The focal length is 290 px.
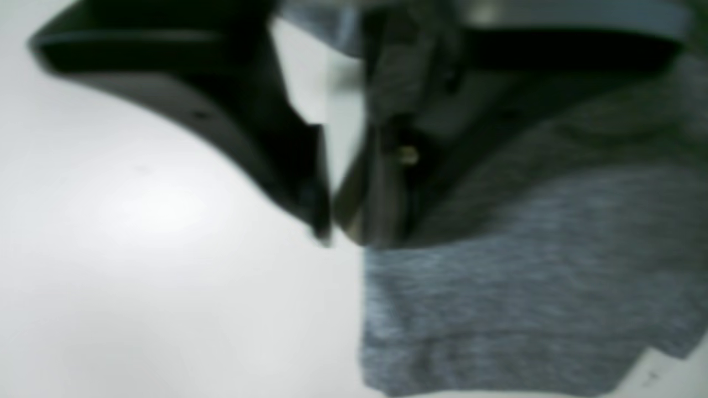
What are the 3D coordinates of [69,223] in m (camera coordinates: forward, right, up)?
(0.114, -0.109, -0.009)

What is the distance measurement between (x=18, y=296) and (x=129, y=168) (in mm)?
67

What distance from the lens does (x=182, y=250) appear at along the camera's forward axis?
11.1 centimetres

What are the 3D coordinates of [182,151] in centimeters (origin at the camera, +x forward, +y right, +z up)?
(11.5, -6.6, 1.9)

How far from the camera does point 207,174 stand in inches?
4.47

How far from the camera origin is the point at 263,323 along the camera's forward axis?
4.26 inches

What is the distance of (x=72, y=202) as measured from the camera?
0.12 m

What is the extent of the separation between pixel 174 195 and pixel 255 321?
2.22 inches

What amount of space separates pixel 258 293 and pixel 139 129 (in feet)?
0.26

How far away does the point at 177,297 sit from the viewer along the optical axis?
0.360ft

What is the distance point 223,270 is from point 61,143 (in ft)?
0.27

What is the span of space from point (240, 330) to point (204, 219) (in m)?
0.04

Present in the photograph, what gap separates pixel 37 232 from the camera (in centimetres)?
11.4

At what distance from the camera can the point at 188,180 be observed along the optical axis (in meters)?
0.11

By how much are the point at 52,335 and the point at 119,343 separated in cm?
2.9

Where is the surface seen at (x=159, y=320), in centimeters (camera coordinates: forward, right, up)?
(10.9, -7.1, -4.4)

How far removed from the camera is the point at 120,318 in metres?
0.11

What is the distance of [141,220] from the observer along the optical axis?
11.3cm
